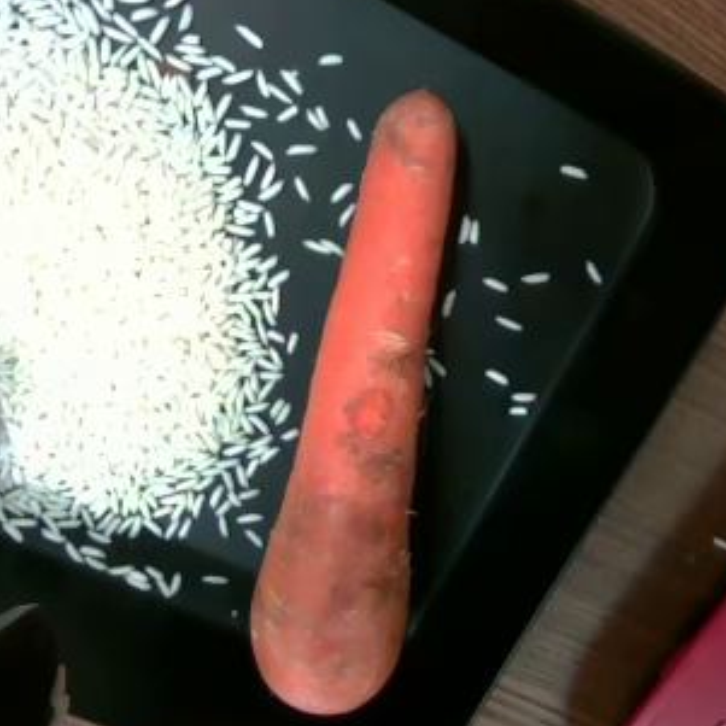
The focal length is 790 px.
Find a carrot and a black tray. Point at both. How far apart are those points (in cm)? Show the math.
Carrot: pixel (334, 584), depth: about 18.5 cm
Black tray: pixel (565, 92), depth: about 18.5 cm
Offset across the image: about 12.8 cm
Depth offset = 18.5 - 18.5 = 0.0 cm
Distance = sqrt(offset across the image^2 + depth offset^2) = sqrt(12.8^2 + 0.0^2) = 12.8 cm
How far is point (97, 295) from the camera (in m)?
0.193
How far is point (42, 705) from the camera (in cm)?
9.2
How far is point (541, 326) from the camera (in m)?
0.204
